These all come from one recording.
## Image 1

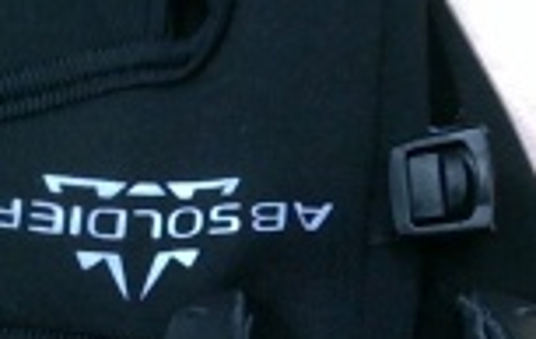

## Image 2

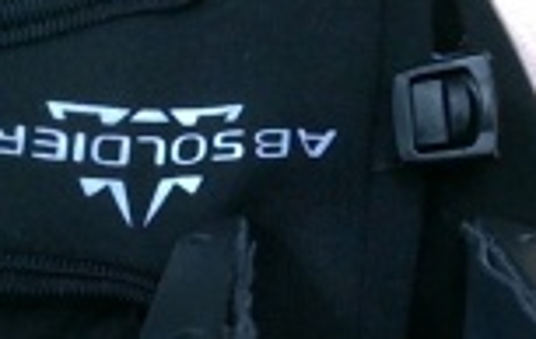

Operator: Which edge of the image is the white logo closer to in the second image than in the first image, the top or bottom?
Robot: top
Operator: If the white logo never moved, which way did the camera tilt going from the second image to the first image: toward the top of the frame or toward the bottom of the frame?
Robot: toward the top of the frame
